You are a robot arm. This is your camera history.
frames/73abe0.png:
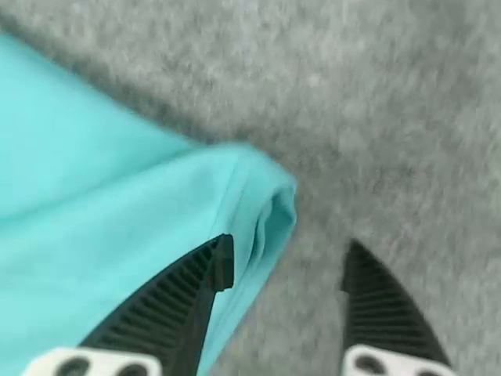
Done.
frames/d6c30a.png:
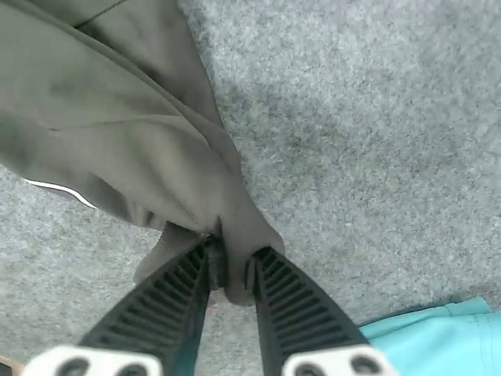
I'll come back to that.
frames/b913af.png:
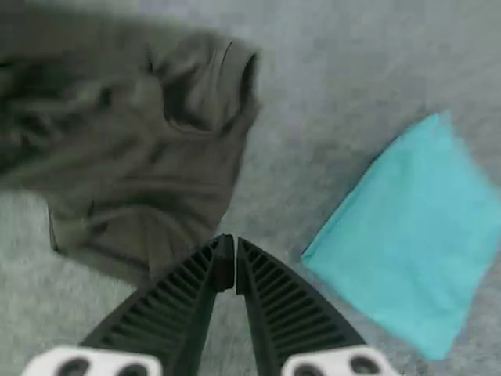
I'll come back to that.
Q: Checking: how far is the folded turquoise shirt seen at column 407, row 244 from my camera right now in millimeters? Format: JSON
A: {"answer_mm": 313}
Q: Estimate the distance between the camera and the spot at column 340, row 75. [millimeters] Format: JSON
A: {"answer_mm": 329}
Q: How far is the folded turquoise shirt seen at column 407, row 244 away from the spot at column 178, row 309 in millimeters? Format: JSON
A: {"answer_mm": 268}
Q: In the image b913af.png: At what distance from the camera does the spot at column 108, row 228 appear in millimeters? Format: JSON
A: {"answer_mm": 275}
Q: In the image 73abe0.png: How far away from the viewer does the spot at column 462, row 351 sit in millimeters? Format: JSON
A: {"answer_mm": 204}
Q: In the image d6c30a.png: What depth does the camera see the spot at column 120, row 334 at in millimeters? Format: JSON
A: {"answer_mm": 82}
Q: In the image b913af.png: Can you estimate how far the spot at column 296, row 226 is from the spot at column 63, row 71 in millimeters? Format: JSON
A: {"answer_mm": 226}
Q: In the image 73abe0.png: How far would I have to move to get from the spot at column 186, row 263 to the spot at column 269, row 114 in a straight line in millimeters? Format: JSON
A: {"answer_mm": 84}
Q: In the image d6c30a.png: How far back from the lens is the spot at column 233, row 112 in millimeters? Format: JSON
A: {"answer_mm": 217}
